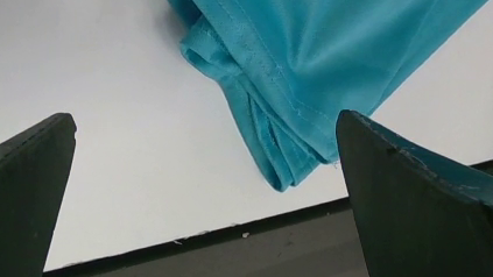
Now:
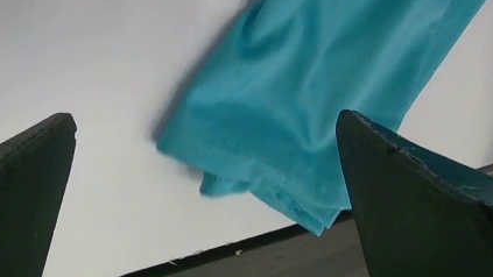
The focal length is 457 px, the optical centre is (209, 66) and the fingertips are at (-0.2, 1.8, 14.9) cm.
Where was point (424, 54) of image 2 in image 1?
[424, 17]
